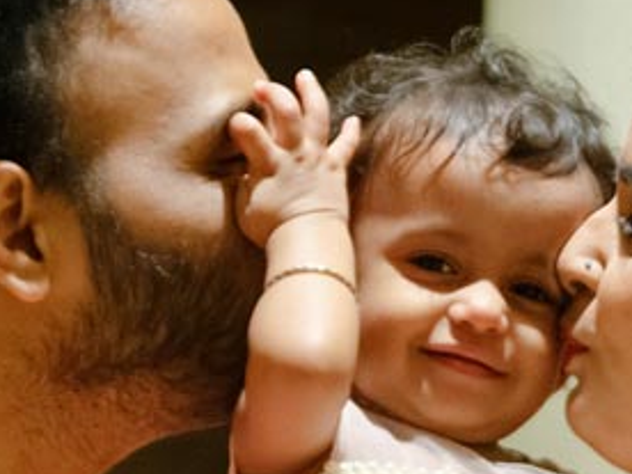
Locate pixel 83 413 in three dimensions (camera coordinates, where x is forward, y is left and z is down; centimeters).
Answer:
(201, 24, 18)

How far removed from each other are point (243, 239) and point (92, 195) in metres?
0.16

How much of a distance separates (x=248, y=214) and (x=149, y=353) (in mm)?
174

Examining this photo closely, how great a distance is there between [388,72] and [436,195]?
8.5 inches

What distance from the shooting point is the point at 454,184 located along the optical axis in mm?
2000

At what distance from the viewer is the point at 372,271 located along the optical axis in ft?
6.59

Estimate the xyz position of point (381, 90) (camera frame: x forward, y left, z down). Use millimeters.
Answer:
(2124, -71, -158)

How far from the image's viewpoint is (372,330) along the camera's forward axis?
1.99 meters

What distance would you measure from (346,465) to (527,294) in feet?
1.09

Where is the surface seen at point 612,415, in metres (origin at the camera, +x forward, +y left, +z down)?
(1.76, -0.27, 0.16)

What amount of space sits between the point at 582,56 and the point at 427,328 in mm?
1748

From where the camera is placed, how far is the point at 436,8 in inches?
168

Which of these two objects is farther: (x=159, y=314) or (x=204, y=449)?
(x=204, y=449)

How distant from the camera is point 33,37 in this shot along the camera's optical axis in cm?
200

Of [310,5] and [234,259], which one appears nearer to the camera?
[234,259]

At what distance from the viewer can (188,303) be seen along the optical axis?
198 centimetres

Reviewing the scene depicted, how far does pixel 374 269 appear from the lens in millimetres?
2008

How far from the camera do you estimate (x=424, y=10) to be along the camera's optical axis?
14.0ft

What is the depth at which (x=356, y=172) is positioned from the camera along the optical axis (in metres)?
2.08

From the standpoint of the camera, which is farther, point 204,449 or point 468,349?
point 204,449

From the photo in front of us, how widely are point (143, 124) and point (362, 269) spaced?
27 cm
